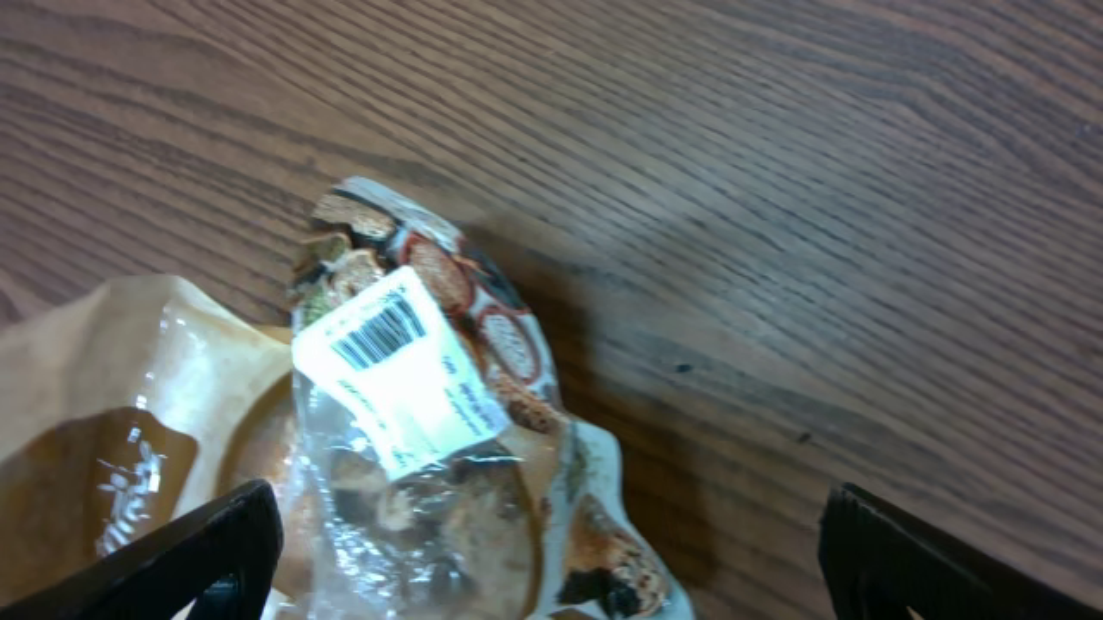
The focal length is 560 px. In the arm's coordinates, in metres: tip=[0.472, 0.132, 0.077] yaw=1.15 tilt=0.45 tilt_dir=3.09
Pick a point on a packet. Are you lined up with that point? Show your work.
Packet: at (466, 479)
Spot straight below the gripper: (581, 440)
Error right in the image ≈ -0.027 m
Error up in the image ≈ -0.009 m
Image right, in the arm's axes = (cos(yaw), sin(yaw)) = (cos(1.15), sin(1.15)) = (0.408, 0.913)
Image up, in the arm's axes = (-sin(yaw), cos(yaw)) = (-0.913, 0.408)
Move = error right × image right + error up × image up = -0.027 × (0.408, 0.913) + (-0.009) × (-0.913, 0.408) = (-0.003, -0.028) m
New position = tip + move = (0.472, 0.132) + (-0.003, -0.028) = (0.469, 0.104) m
Distance to move = √((-0.003)² + (-0.028)²) = 0.028 m
Lined up (within 0.02 m)? 0.028 ≥ 0.02, so no
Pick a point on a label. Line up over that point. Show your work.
Label: at (381, 353)
Spot straight below the gripper: (581, 440)
Error right in the image ≈ -0.044 m
Error up in the image ≈ 0.023 m
Image right, in the arm's axes = (cos(yaw), sin(yaw)) = (cos(1.15), sin(1.15)) = (0.408, 0.913)
Image up, in the arm's axes = (-sin(yaw), cos(yaw)) = (-0.913, 0.408)
Move = error right × image right + error up × image up = -0.044 × (0.408, 0.913) + 0.023 × (-0.913, 0.408) = (-0.039, -0.031) m
New position = tip + move = (0.472, 0.132) + (-0.039, -0.031) = (0.433, 0.101) m
Distance to move = √((-0.039)² + (-0.031)²) = 0.050 m
Lined up to begin with (within 0.02 m)? 0.050 ≥ 0.02, so no
